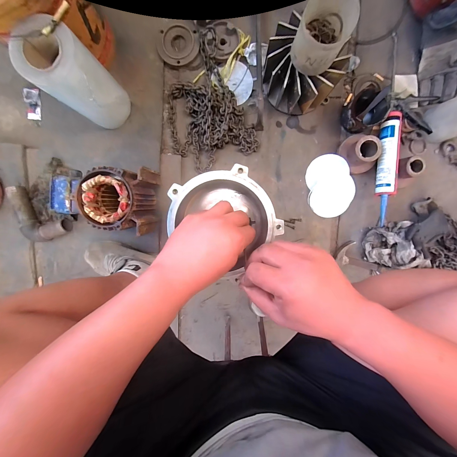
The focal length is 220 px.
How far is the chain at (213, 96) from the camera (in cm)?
65.9
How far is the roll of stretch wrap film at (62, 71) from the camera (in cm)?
57.4
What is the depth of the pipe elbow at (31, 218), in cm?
69.5
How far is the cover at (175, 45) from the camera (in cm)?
65.9
